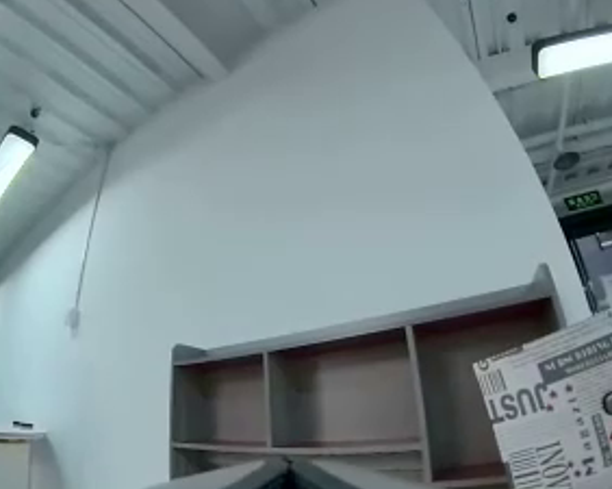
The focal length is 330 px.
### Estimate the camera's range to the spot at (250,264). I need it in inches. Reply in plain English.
Looking through the camera, the spot at (250,264) is about 40.2 inches away.

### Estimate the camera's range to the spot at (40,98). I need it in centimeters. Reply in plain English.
The spot at (40,98) appears at a camera distance of 168.1 centimeters.

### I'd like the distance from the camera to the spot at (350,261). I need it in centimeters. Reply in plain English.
The range from the camera to the spot at (350,261) is 85.4 centimeters.

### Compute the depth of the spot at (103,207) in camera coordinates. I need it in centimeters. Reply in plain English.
In camera coordinates, the spot at (103,207) has a depth of 180.7 centimeters.

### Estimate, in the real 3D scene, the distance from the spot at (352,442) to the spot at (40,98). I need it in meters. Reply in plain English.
The straight-line distance between the spot at (352,442) and the spot at (40,98) is 2.511 meters.

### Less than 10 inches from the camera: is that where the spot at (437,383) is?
no

